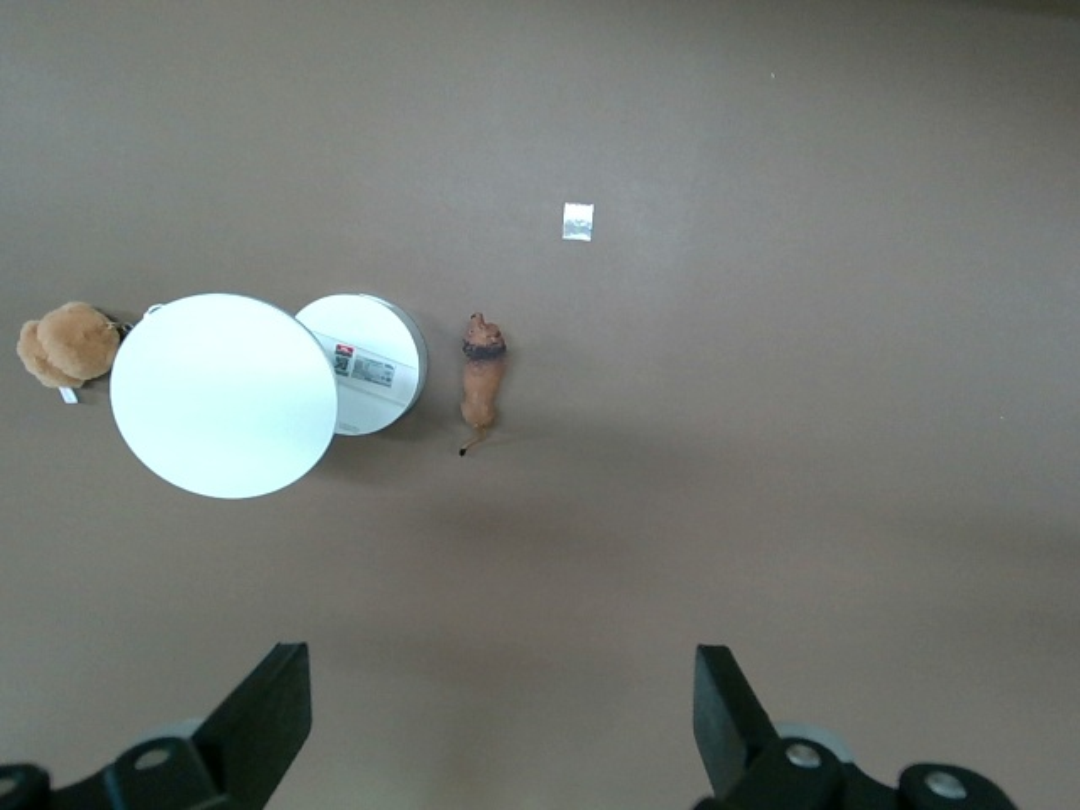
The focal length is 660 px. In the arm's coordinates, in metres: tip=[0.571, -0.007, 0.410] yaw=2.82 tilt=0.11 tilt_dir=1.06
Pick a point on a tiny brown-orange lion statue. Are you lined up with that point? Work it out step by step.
Tiny brown-orange lion statue: at (485, 345)
Spot straight below the gripper: (543, 388)
Gap right in the image ~ -0.042 m
Gap up in the image ~ 0.045 m
Image right, in the arm's axes = (cos(yaw), sin(yaw)) = (cos(2.82), sin(2.82)) = (-0.949, 0.316)
Image up, in the arm's axes = (-sin(yaw), cos(yaw)) = (-0.316, -0.949)
Move = gap right * image right + gap up * image up = -0.042 * (-0.949, 0.316) + 0.045 * (-0.316, -0.949) = (0.026, -0.056) m
Target = tip + move = (0.571, -0.007) + (0.026, -0.056) = (0.597, -0.063) m
Distance to move = sqrt(0.026**2 + (-0.056)**2) = 0.062 m
Lined up (within 0.02 m)? 0.062 >= 0.02, so no
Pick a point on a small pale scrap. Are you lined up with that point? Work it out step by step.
Small pale scrap: at (576, 211)
Spot straight below the gripper: (543, 388)
Gap right in the image ~ 0.030 m
Gap up in the image ~ 0.148 m
Image right, in the arm's axes = (cos(yaw), sin(yaw)) = (cos(2.82), sin(2.82)) = (-0.949, 0.316)
Image up, in the arm's axes = (-sin(yaw), cos(yaw)) = (-0.316, -0.949)
Move = gap right * image right + gap up * image up = 0.030 * (-0.949, 0.316) + 0.148 * (-0.316, -0.949) = (-0.075, -0.131) m
Target = tip + move = (0.571, -0.007) + (-0.075, -0.131) = (0.496, -0.138) m
Distance to move = sqrt((-0.075)**2 + (-0.131)**2) = 0.151 m
Lined up (within 0.02 m)? 0.151 >= 0.02, so no
